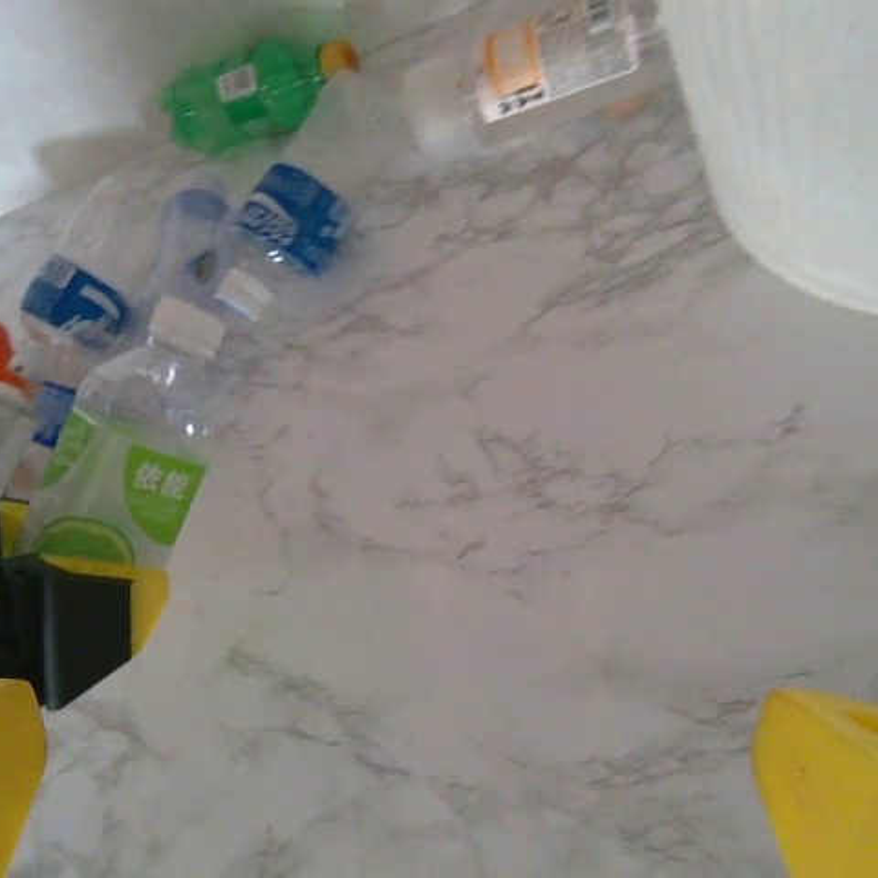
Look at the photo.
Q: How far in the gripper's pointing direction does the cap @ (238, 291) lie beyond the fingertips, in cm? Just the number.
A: 35.0
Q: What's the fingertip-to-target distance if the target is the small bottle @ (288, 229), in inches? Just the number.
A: 14.3
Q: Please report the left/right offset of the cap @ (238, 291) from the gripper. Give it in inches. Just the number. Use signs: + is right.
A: -3.8
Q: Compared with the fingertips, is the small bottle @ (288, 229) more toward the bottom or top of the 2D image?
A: top
